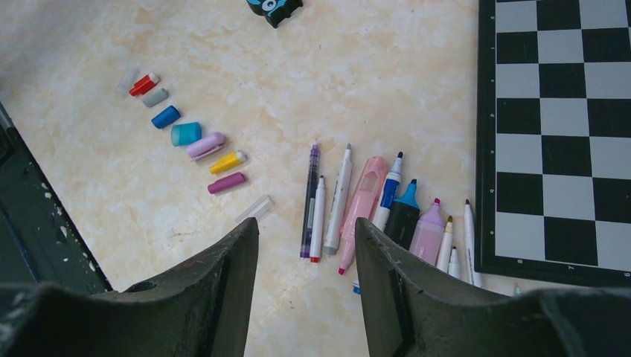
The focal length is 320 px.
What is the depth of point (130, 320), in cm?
4.7
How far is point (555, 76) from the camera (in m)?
0.288
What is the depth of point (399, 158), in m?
0.311
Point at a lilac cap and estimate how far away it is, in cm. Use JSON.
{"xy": [211, 143], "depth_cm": 35.2}
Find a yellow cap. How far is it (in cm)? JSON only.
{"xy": [235, 158], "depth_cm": 34.8}
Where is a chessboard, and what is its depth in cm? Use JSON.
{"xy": [553, 170], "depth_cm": 26.7}
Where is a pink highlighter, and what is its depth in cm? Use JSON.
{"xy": [364, 198], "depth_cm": 30.4}
